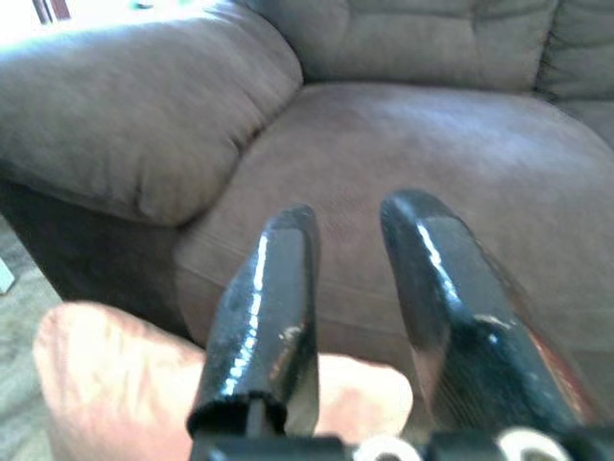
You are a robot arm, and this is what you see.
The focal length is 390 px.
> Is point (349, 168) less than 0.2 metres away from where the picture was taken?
no
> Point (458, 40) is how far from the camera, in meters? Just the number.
0.676
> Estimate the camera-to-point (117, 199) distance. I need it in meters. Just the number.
0.324
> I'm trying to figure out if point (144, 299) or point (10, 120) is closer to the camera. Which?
point (10, 120)
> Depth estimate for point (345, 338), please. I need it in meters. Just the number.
0.378
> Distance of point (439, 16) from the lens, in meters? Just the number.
0.669
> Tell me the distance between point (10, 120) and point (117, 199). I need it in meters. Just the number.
0.099
